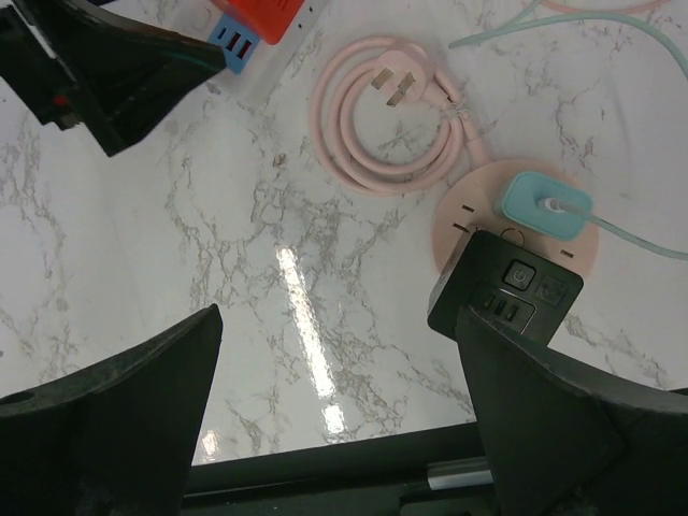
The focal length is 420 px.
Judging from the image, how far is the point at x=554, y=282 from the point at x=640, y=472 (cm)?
15.9
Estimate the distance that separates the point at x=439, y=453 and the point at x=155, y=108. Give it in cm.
31.0
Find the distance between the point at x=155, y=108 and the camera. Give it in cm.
23.0
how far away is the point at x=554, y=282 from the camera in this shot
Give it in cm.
20.5
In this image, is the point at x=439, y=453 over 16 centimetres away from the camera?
yes
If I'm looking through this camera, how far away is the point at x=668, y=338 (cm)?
27.6
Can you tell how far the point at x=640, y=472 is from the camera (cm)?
6.0
